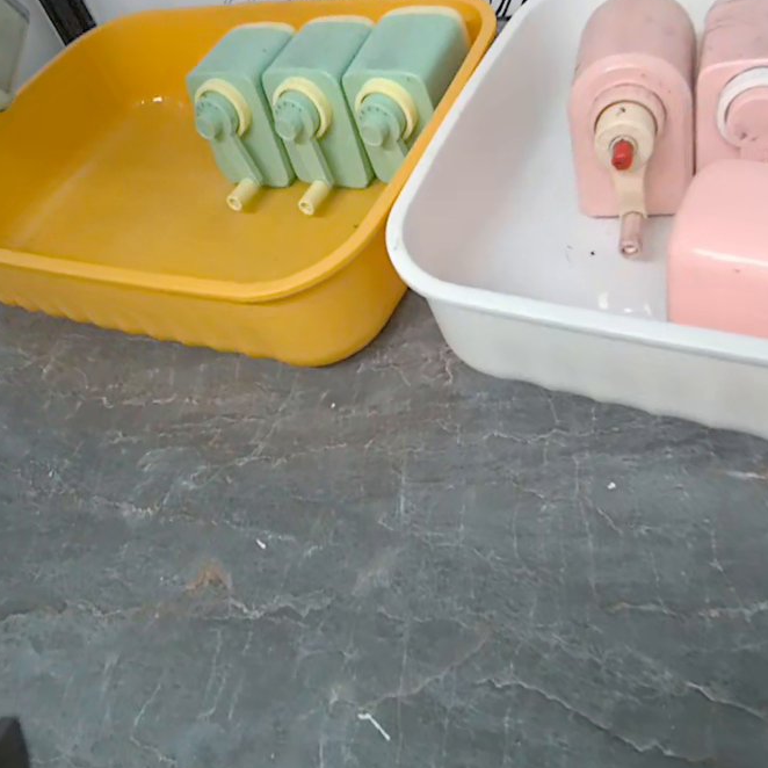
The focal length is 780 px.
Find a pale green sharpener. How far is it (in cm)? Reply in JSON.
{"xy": [230, 106], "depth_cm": 46.2}
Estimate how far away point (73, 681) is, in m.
0.320
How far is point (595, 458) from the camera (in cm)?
32.0
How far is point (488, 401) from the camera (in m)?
0.356
